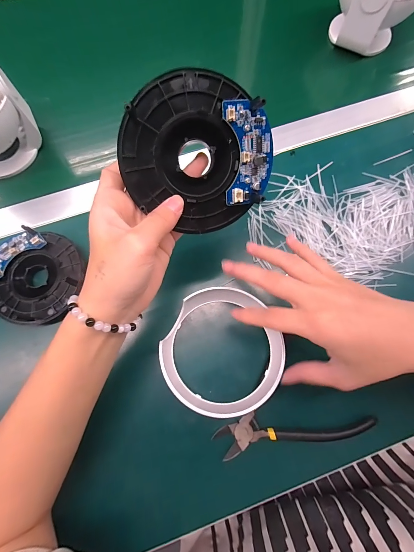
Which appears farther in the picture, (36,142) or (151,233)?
(36,142)

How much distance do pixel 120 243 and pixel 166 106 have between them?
3.67 inches

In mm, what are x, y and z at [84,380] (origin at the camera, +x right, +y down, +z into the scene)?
(-85, 72, 183)

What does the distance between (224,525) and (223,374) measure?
17.4 centimetres

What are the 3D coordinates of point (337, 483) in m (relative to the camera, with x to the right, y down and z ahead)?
(0.119, 0.189, 0.250)

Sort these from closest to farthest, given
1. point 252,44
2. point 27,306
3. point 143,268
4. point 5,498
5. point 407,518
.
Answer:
point 143,268
point 5,498
point 407,518
point 27,306
point 252,44

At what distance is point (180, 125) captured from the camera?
0.170m

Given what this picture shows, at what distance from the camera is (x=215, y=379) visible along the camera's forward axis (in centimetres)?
27.5

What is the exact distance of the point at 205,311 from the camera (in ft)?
0.962

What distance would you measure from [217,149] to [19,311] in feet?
0.844

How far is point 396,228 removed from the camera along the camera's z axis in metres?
0.317

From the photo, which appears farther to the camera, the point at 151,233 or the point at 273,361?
the point at 273,361

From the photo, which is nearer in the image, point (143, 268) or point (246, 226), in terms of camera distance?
point (143, 268)

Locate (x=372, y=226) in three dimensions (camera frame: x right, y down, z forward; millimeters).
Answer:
(198, -60, 316)

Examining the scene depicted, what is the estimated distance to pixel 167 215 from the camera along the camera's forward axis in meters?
0.173

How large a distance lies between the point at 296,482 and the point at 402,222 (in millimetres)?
311

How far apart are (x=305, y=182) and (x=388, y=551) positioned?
0.342 meters

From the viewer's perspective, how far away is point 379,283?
30.4 centimetres

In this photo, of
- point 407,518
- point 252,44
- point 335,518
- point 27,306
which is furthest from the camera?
point 252,44

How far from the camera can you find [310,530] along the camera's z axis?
9.14 inches

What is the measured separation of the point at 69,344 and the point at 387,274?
33.2 cm

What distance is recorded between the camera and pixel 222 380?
0.899 feet

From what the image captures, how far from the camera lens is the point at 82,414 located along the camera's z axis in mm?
208
